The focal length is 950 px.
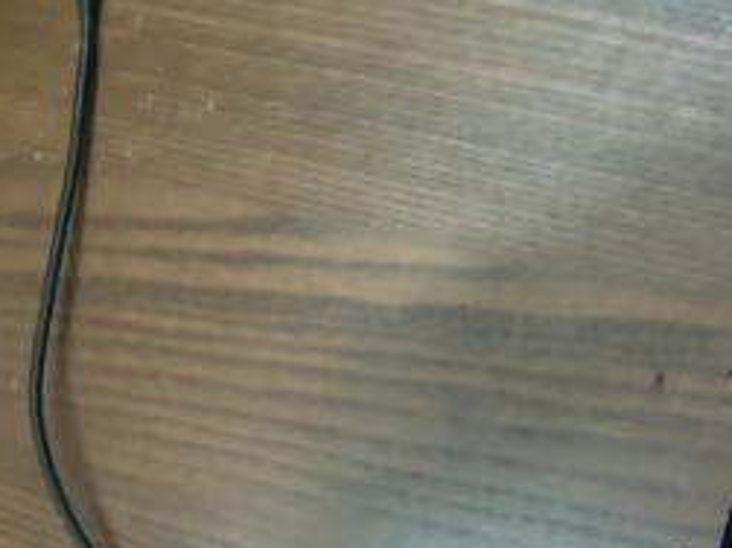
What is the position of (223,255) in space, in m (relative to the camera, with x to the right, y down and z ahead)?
(-0.048, -0.006, 0.310)

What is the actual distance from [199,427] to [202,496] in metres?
0.024

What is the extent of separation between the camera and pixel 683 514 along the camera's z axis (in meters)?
0.284

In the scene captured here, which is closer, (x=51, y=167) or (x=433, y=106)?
(x=433, y=106)

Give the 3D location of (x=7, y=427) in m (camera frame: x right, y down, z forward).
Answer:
(-0.132, 0.056, 0.342)

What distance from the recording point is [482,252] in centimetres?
28.8

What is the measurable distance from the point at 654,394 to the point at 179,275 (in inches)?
5.95

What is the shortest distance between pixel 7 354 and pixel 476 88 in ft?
0.632

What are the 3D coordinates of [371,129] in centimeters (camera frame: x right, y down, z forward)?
(0.1, -4.5, 29.1)

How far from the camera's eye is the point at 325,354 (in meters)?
0.305

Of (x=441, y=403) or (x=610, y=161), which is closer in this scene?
(x=610, y=161)

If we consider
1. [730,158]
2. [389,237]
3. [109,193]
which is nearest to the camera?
[730,158]

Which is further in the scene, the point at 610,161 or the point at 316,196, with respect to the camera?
the point at 316,196

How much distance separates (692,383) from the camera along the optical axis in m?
0.278

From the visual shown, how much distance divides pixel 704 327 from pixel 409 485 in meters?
0.099

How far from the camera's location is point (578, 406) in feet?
0.942

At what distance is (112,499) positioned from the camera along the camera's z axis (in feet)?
1.095

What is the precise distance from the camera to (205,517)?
1.065ft

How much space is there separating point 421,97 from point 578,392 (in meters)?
0.098

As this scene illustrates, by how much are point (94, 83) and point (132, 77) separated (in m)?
0.015

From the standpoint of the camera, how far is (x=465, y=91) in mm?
283

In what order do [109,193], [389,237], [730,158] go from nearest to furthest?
[730,158] → [389,237] → [109,193]

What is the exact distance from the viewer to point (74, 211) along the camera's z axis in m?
0.323
